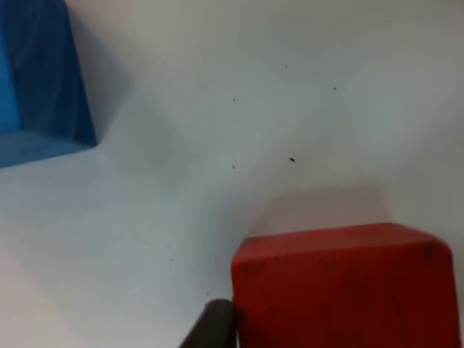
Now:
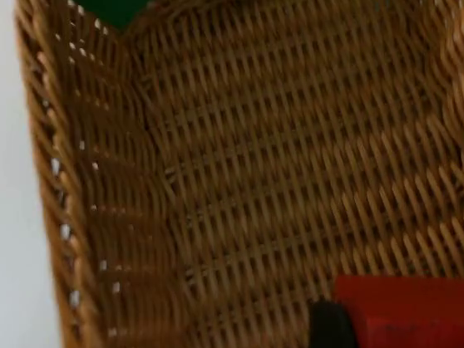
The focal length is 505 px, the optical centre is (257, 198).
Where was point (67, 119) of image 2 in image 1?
out of view
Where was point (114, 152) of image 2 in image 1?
out of view
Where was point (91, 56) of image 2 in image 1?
out of view
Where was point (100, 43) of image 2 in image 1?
out of view
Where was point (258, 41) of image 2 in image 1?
out of view
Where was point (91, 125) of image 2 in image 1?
out of view
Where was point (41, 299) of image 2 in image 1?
out of view
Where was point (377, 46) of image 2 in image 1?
out of view
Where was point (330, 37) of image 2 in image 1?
out of view
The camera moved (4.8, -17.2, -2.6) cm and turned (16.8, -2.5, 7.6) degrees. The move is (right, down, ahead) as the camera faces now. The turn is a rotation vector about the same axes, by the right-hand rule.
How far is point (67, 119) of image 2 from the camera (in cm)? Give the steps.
Match in image 1: out of view, so can't triangulate
Estimated depth ~ 19.0 cm
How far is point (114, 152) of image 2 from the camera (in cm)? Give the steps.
Match in image 1: out of view, so can't triangulate
Estimated depth ~ 21.0 cm
